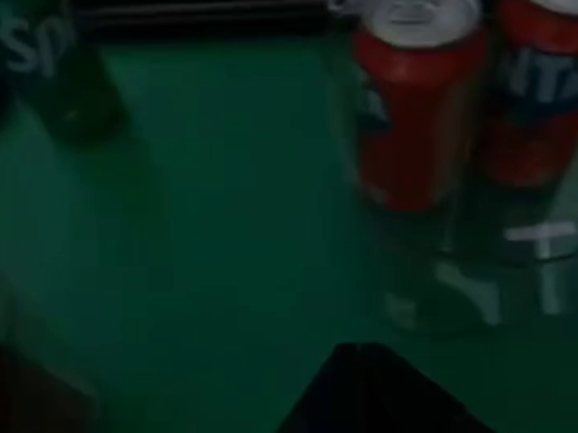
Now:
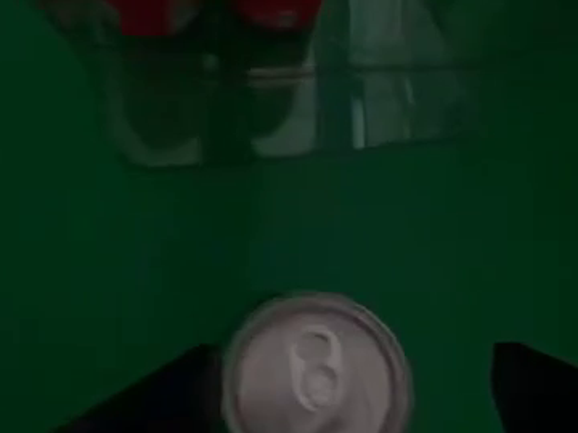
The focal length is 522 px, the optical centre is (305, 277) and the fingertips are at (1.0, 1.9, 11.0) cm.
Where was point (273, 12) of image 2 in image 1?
[525, 176]
